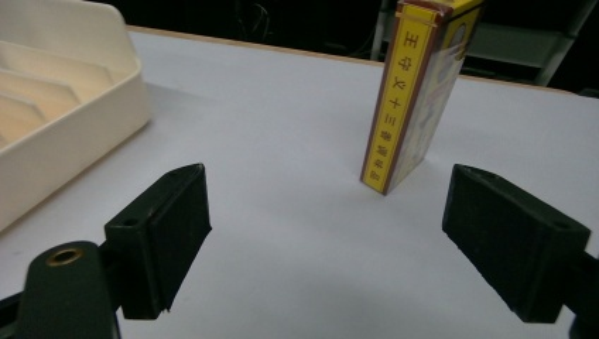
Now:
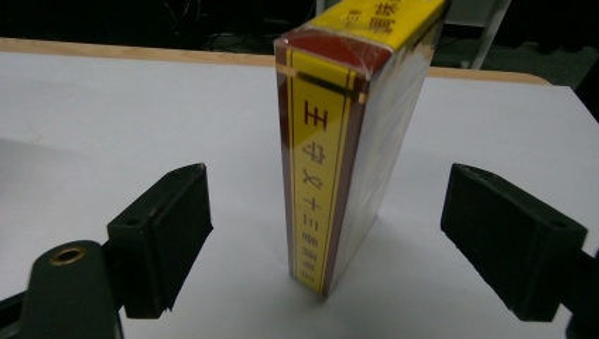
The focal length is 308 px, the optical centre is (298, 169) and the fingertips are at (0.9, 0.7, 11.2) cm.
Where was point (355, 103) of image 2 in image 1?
[433, 29]
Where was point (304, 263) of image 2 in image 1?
[376, 162]
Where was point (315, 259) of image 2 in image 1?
[385, 155]
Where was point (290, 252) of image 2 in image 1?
[366, 154]
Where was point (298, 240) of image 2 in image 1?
[376, 140]
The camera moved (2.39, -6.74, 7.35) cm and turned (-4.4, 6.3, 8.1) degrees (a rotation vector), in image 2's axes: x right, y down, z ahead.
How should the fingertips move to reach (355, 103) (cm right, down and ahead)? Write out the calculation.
Same point in image 1: (433, 29)
Lens distortion: small
With the camera's turn undone = (433, 29) rotated by (4.4, -6.3, -8.1) degrees = (377, -10)
Parallax in y = -10 − 103 = -113 px
Pixels from centre = -10 − 169 = -179 px
Depth = (focal length × move down − pixels from centre × move ahead) ÷ parallax = (308 × (-6.74) − (-179) × 7.35) ÷ (-113) = (-2075.92 − (-1315.65)) ÷ (-113) = -760.27 ÷ (-113) = 6.7 cm
Right of the camera = (x − centre x) × depth ÷ focal length = (355 − 298) × 6.7 ÷ 308 = 1.2 cm
Down from the camera = (y − centre y) × depth ÷ focal length = (103 − 169) × 6.7 ÷ 308 = -1.4 cm
From the fingertips = (right, down, depth) − fingertips = (1.2, -1.4, 6.7) − (0.9, 0.7, 11.2) = (0.3, -2.1, -4.5) cm
Would closing now pinch that exact spot? no
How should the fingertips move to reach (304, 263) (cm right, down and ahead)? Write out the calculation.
Same point in image 1: (376, 162)
Lens distortion: small
With the camera's turn undone = (376, 162) rotated by (4.4, -6.3, -8.1) degrees = (338, 130)
Parallax in y = 130 − 263 = -133 px
Pixels from centre = 130 − 169 = -39 px
Depth = (focal length × move down − pixels from centre × move ahead) ÷ parallax = (308 × (-6.74) − (-39) × 7.35) ÷ (-133) = (-2075.92 − (-286.65)) ÷ (-133) = -1789.27 ÷ (-133) = 13.5 cm
Right of the camera = (x − centre x) × depth ÷ focal length = (304 − 298) × 13.5 ÷ 308 = 0.3 cm
Down from the camera = (y − centre y) × depth ÷ focal length = (263 − 169) × 13.5 ÷ 308 = 4.1 cm
From the fingertips = (right, down, depth) − fingertips = (0.3, 4.1, 13.5) − (0.9, 0.7, 11.2) = (-0.6, 3.4, 2.3) cm
Would closing now pinch that exact spot? no
